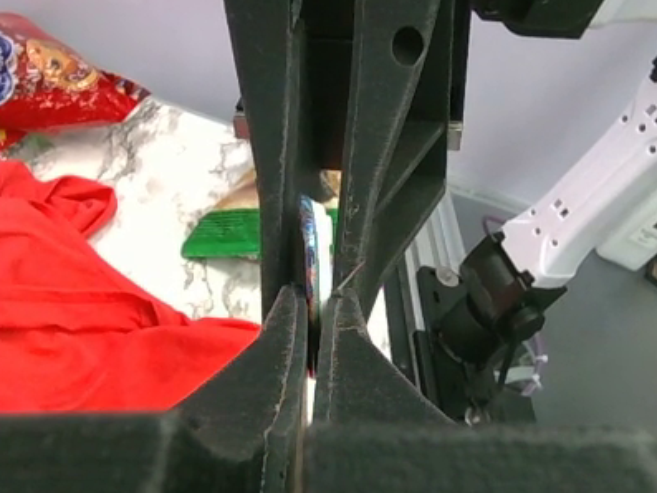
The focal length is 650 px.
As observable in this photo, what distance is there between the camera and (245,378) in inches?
3.64

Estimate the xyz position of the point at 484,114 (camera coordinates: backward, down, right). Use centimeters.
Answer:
(-84.0, -17.3, 20.5)

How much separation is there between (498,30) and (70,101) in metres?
0.484

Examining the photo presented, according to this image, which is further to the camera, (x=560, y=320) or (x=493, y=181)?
(x=493, y=181)

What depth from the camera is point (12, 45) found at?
1.838 ft

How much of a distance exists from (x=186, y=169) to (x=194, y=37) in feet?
0.548

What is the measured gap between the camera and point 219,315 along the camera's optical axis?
58.4 cm

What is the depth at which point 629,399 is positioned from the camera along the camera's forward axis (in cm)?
75.5

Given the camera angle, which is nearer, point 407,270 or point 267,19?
point 267,19

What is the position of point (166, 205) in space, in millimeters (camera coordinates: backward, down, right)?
(-641, -40, -159)

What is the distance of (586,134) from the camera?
34.10 inches

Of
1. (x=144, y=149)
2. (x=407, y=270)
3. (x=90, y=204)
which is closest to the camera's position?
(x=90, y=204)

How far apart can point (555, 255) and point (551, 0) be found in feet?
1.042

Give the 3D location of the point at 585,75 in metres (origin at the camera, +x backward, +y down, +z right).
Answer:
(-0.799, -0.217, 0.325)

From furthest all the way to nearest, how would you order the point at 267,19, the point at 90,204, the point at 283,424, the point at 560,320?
the point at 560,320
the point at 90,204
the point at 267,19
the point at 283,424

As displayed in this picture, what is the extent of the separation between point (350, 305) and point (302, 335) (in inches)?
0.72

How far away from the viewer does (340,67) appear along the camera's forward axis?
18.8cm

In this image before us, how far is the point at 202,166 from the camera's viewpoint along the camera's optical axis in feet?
2.297

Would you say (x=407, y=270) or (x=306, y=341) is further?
(x=407, y=270)

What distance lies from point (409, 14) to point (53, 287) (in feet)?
1.394

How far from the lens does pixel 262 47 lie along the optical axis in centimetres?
16.5

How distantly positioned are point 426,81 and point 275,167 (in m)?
0.056

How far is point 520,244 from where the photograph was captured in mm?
570
